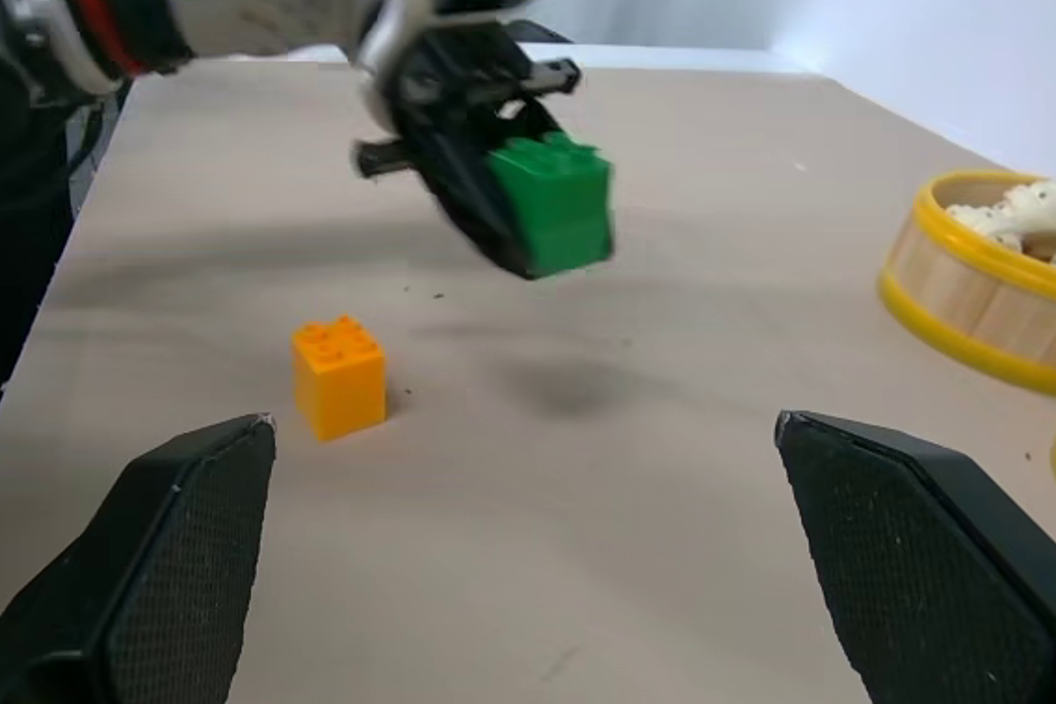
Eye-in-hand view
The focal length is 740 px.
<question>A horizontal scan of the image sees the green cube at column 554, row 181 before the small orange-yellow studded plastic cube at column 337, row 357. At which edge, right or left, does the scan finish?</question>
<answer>Left.</answer>
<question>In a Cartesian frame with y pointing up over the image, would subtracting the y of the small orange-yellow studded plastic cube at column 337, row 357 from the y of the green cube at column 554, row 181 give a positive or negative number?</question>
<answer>Positive.</answer>
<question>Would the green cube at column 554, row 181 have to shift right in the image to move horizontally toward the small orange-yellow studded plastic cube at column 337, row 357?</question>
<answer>No.</answer>
